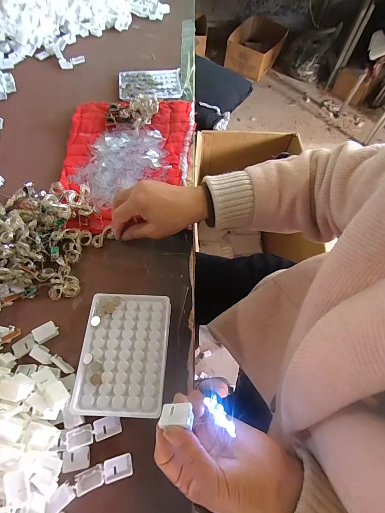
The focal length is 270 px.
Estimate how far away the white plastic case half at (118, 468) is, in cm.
27.6
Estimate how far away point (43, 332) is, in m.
0.33
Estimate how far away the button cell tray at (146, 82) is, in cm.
57.2
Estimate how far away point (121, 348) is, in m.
0.30
